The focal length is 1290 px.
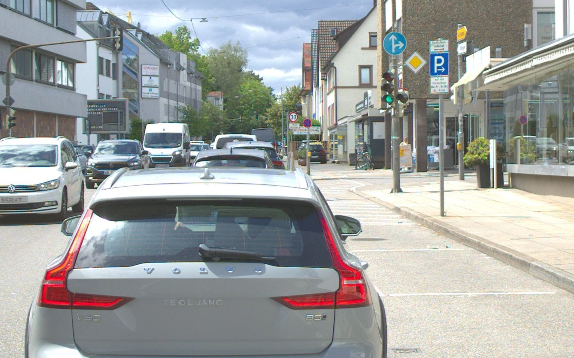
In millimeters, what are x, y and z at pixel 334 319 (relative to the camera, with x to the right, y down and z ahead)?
(215, 635, 5875)

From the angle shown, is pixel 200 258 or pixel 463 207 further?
pixel 463 207

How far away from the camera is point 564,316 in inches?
475

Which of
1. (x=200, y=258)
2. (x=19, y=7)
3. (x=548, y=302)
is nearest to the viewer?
(x=200, y=258)

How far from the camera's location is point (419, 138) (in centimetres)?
5518

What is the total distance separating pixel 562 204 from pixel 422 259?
366 inches

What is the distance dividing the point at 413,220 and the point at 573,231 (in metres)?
5.32

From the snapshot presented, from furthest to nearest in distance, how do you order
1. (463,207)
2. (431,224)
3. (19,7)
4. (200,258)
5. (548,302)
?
(19,7)
(463,207)
(431,224)
(548,302)
(200,258)

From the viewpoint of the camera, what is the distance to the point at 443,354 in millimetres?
9941

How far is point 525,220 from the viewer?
2268 cm

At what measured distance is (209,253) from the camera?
798 centimetres

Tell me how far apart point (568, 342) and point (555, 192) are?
58.4ft

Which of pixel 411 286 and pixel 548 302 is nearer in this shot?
pixel 548 302

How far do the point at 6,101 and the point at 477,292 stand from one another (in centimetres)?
5449

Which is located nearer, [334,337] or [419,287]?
[334,337]

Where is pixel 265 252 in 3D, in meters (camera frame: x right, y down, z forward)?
(-0.13, 0.43, 7.61)

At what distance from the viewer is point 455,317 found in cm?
1194

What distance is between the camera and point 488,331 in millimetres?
11111

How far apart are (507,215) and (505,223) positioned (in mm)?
1843

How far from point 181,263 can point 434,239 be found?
1479 cm

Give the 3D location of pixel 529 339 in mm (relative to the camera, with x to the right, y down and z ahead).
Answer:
(1991, 1310, 10652)

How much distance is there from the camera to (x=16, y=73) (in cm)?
6926

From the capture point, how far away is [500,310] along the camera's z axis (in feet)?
41.0
